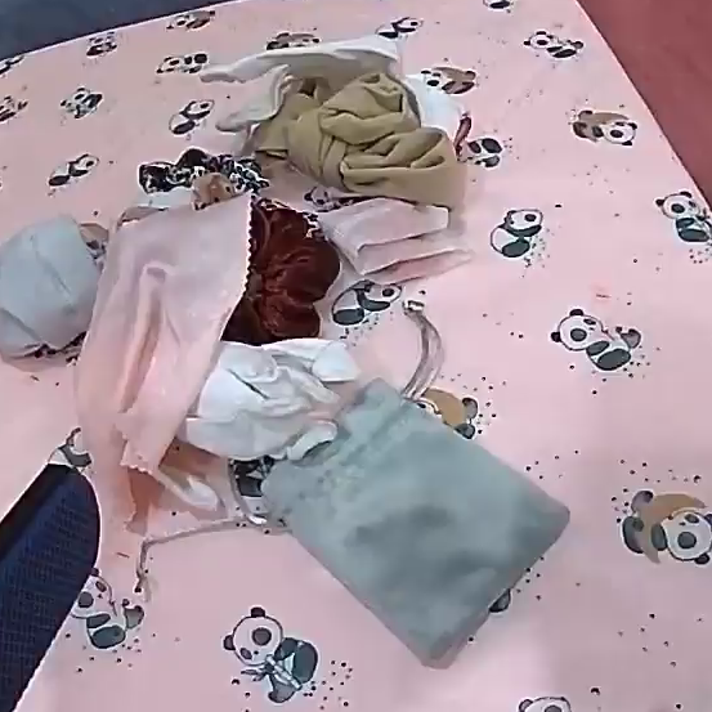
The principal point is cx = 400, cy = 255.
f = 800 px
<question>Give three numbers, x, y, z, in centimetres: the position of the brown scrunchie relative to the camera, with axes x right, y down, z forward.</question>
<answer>(-5.4, 1.0, 32.7)</answer>
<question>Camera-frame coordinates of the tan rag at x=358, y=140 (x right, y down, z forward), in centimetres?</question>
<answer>(-2.9, -4.4, 36.0)</answer>
